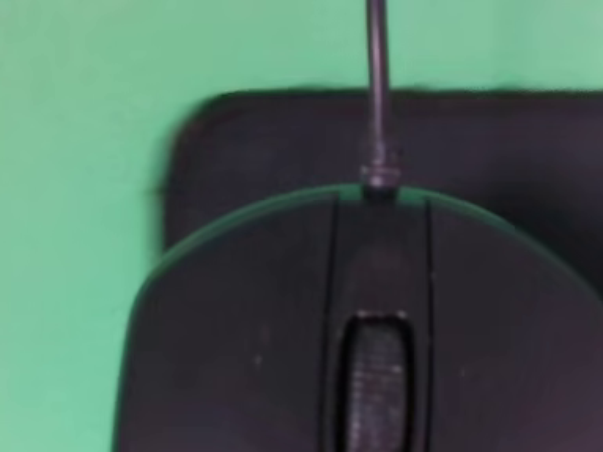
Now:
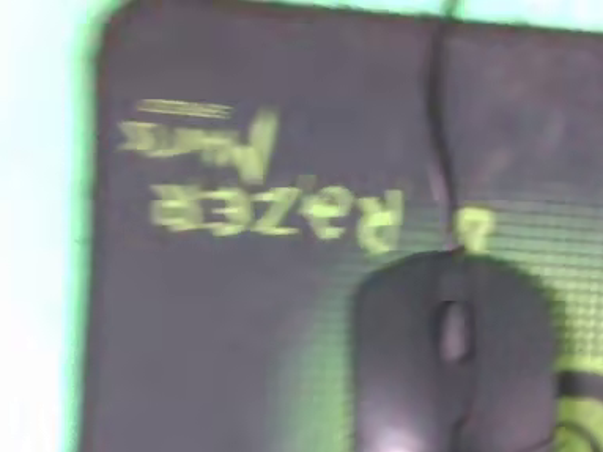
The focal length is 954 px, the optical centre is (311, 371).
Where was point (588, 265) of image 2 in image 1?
out of view
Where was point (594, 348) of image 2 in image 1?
out of view
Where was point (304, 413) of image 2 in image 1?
out of view
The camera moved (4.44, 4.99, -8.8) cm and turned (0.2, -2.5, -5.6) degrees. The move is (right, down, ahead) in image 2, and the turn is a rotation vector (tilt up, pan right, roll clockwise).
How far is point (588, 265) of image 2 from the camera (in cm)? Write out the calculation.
Same point in image 1: out of view, so can't triangulate
Estimated depth ≈ 28.6 cm
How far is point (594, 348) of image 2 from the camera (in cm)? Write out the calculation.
Same point in image 1: out of view, so can't triangulate
Estimated depth ≈ 28.9 cm
